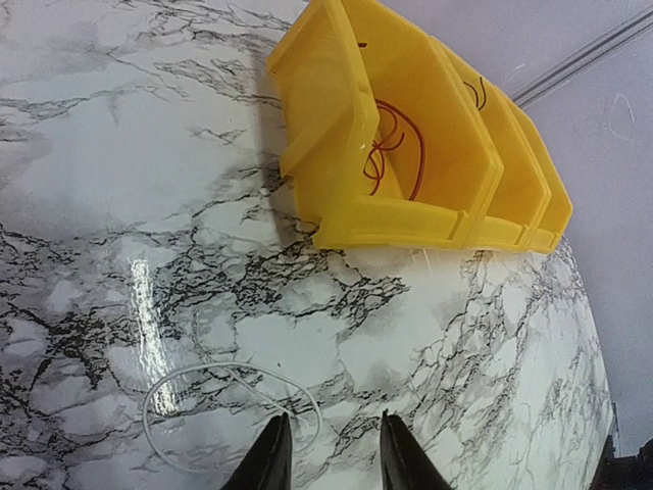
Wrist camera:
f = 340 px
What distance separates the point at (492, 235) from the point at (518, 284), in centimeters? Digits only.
13.3
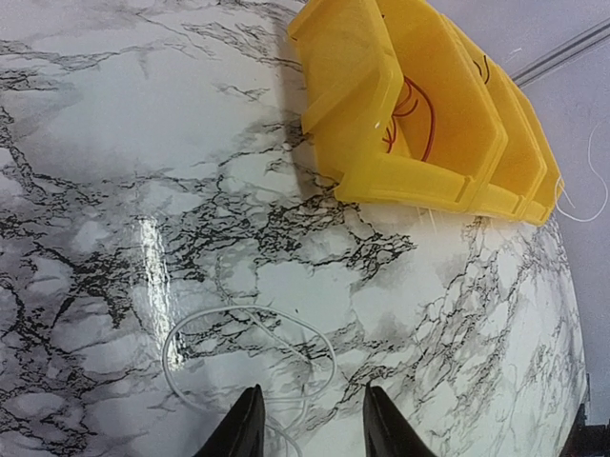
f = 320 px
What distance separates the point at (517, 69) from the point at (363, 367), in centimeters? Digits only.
76.1
